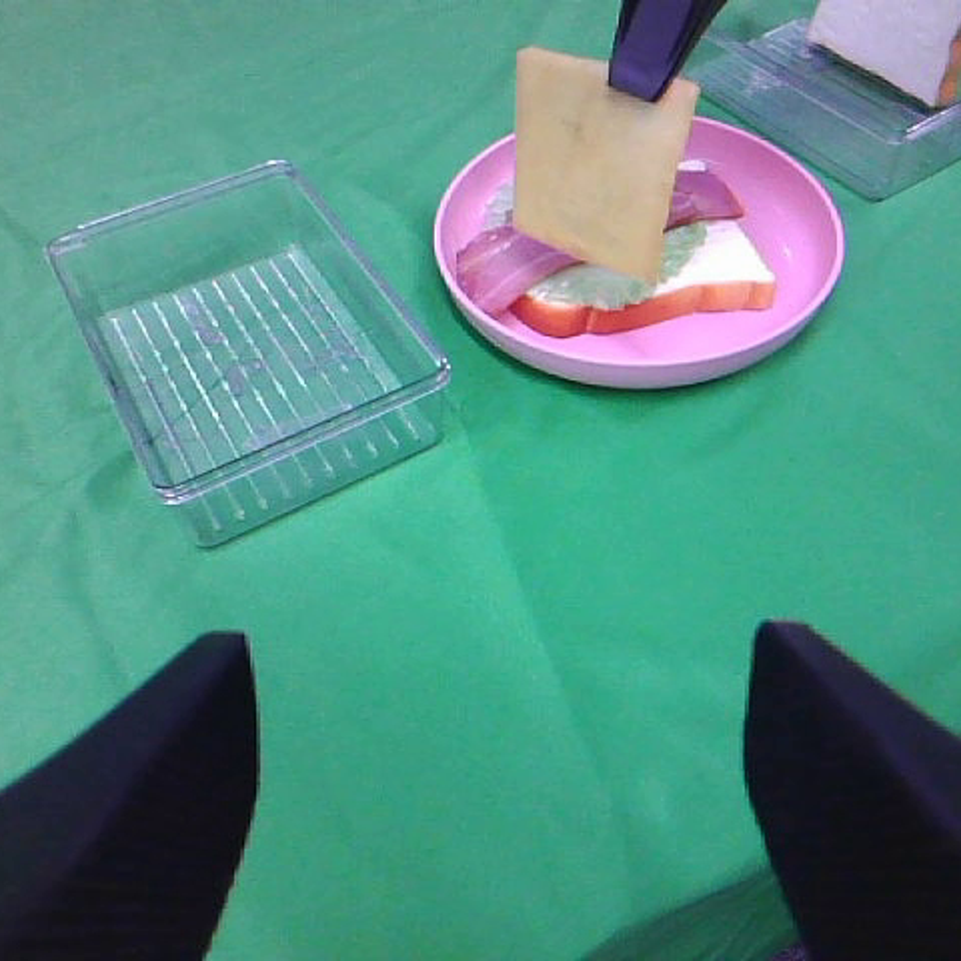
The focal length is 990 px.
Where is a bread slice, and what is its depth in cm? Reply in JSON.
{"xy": [715, 271], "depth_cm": 50.2}
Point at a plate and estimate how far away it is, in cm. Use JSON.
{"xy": [791, 221], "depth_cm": 53.6}
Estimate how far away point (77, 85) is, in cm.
68.2
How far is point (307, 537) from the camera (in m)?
0.431
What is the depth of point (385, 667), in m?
0.389
